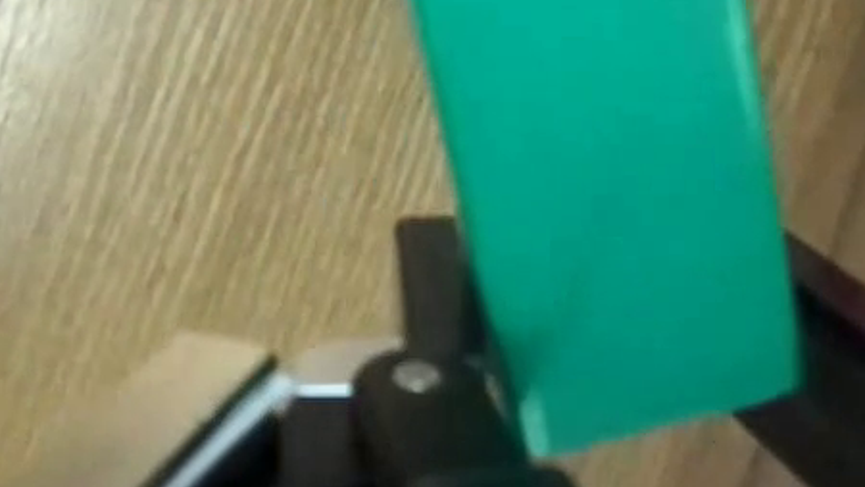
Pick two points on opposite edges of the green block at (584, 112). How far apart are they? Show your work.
Actual span ≈ 3.0 cm
Endpoints: (444, 149), (754, 69)
Span in pixels = sqrt((754 - 444)^2 + (149 - 69)^2) = 320 px
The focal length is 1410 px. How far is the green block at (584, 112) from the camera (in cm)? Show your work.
Distance from the camera = focal length * actual span / span in pixels = 1410 * 3.0 / 320 = 13.2 cm
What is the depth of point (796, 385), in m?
0.142
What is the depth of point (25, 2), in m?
0.262
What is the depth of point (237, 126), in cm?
26.5
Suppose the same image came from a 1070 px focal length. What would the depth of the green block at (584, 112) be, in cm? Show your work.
Distance from the camera = focal length * actual span / span in pixels = 1070 * 3.0 / 320 = 10.0 cm
